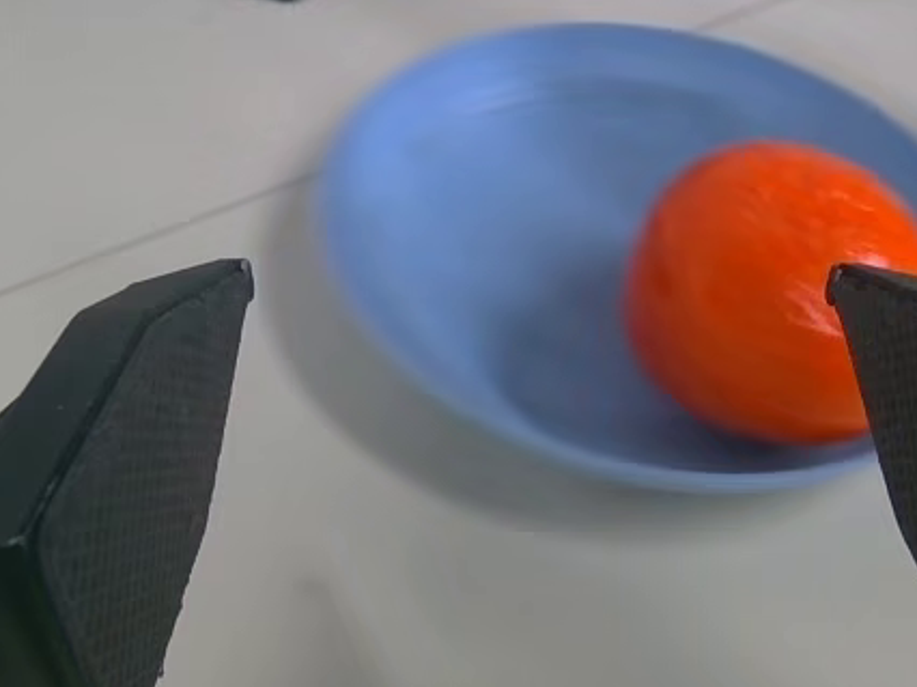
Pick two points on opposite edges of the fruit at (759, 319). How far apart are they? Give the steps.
True span ≈ 6.8 cm
Endpoints: (706, 420), (845, 160)
Apparent span = √((845 − 706)² + (420 − 160)²) = 295 px
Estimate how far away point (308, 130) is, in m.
0.29
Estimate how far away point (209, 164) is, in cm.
27.7
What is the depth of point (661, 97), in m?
0.30
